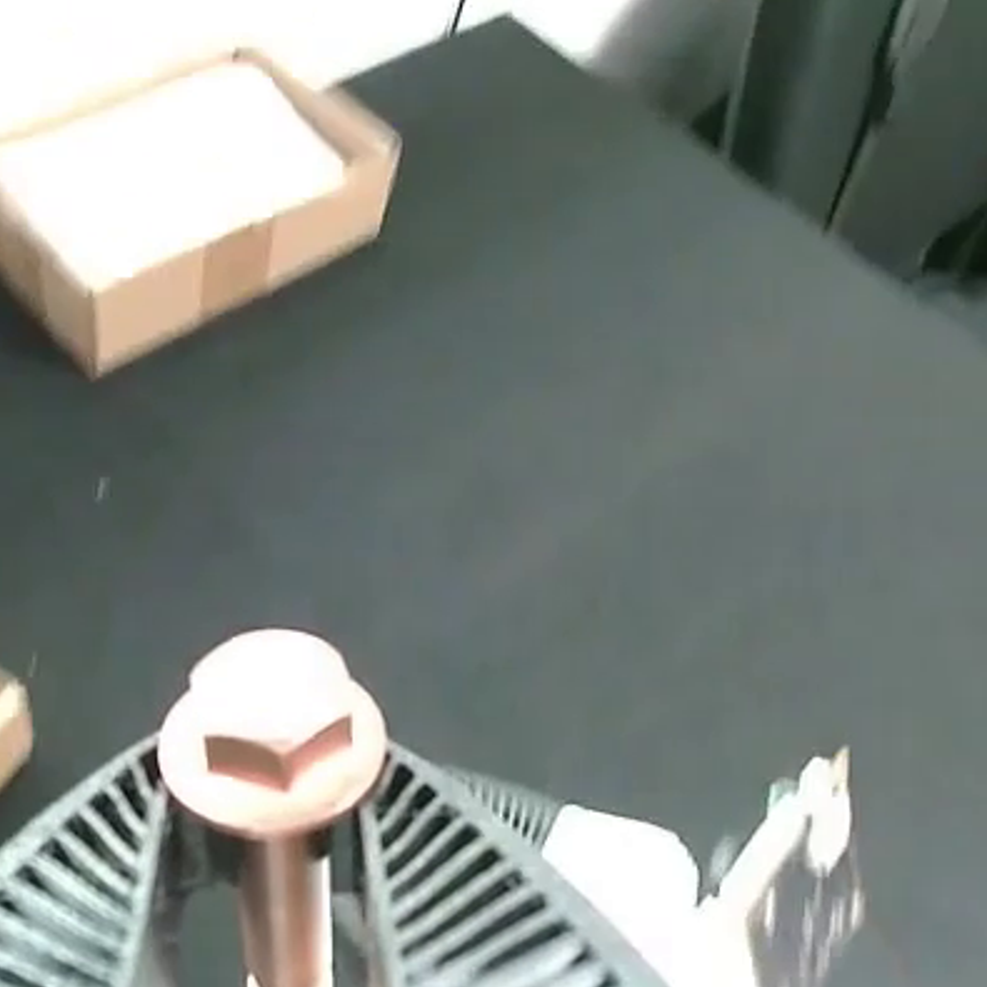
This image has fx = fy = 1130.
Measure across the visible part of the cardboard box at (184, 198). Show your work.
Real size ≈ 13.4 cm
Edges: (132, 86), (235, 305)
Apparent size = √((235 − 132)² + (305 − 86)²) = 242 px
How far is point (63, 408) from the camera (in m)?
0.542
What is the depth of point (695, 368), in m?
0.663
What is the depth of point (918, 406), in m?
0.678
